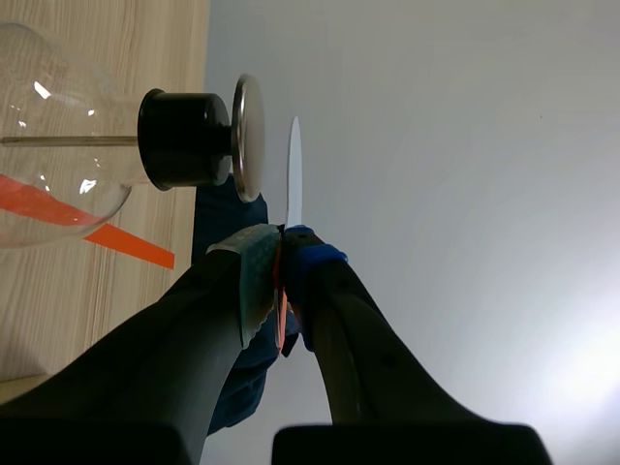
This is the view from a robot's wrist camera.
<question>Given point (x=247, y=44) and point (x=429, y=242), return the one closer to the camera.</question>
<answer>point (x=247, y=44)</answer>
<question>Tell me the distance between the camera and point (x=449, y=152). In centimeters, please.</question>
<answer>approximately 88.2 cm</answer>
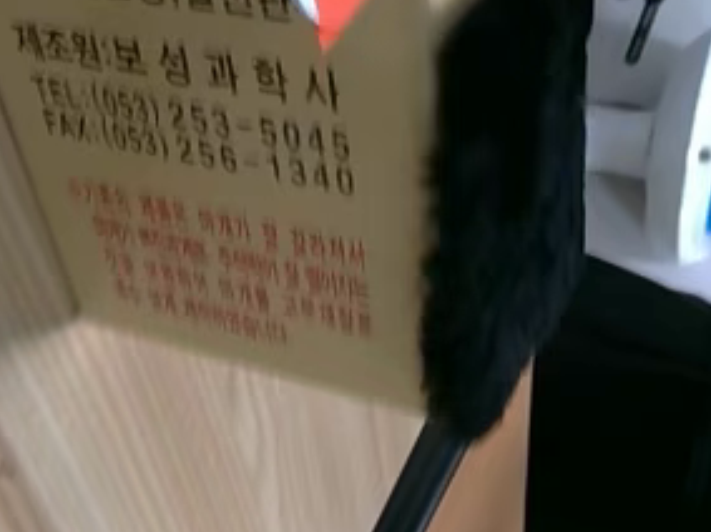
<question>Given point (x=458, y=417) and point (x=342, y=417), return the one closer to the camera.</question>
<answer>point (x=458, y=417)</answer>
<question>Tell me the distance between the camera and point (x=337, y=114). In centimeters, please.</question>
<answer>approximately 16.8 cm</answer>
